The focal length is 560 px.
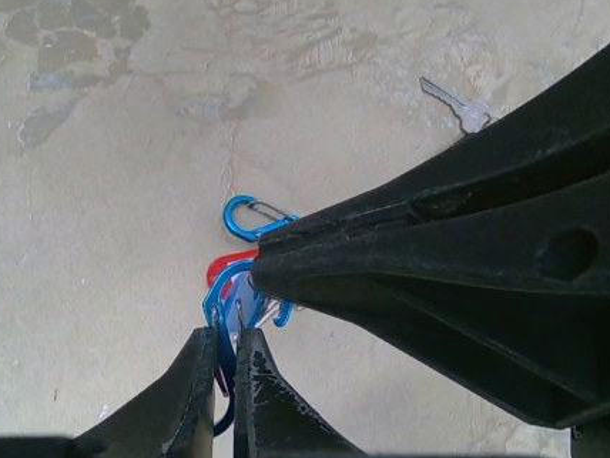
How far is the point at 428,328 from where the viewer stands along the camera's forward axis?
0.438 ft

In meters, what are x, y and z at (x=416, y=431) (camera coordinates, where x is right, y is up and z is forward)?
(0.058, -0.106, 0.292)

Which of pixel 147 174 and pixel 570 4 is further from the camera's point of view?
pixel 570 4

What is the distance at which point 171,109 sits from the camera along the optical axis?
27.5 cm

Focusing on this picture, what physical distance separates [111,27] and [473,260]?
0.787 feet

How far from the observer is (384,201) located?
11.7 centimetres

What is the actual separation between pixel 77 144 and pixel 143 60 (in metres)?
0.06

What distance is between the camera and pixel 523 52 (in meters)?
0.36

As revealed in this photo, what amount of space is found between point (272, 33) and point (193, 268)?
13.5cm

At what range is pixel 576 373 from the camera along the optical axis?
111 mm

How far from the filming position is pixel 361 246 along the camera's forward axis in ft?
0.38

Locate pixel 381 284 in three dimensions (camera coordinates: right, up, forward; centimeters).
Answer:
(1.6, -1.2, 11.9)

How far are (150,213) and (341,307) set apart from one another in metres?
0.15

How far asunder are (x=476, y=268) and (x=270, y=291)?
0.196ft

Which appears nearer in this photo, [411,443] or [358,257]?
[358,257]

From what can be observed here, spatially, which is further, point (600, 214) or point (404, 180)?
point (404, 180)

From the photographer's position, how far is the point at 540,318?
0.11 m

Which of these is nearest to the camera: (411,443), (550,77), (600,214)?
(600,214)

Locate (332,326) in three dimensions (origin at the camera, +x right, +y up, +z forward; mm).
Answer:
(14, -50, 285)

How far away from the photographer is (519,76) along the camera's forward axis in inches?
14.10

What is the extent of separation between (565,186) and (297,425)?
0.06 meters

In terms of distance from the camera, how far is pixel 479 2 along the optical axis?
357 mm

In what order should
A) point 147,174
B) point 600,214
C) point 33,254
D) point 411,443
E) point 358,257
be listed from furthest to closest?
point 411,443 > point 147,174 > point 33,254 > point 358,257 > point 600,214
